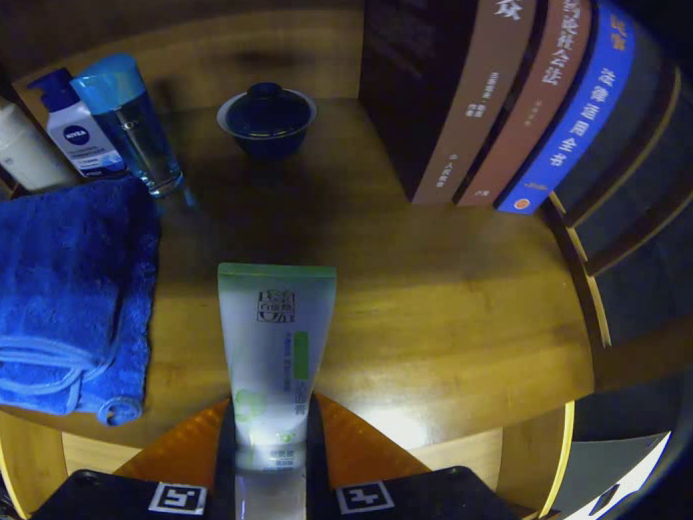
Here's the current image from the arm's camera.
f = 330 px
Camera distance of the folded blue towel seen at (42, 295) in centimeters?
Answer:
11.9 centimetres.
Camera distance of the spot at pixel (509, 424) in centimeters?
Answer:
17.6 centimetres.
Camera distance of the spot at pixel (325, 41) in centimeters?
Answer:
23.6 centimetres.
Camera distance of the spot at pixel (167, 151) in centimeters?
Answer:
20.3 centimetres.
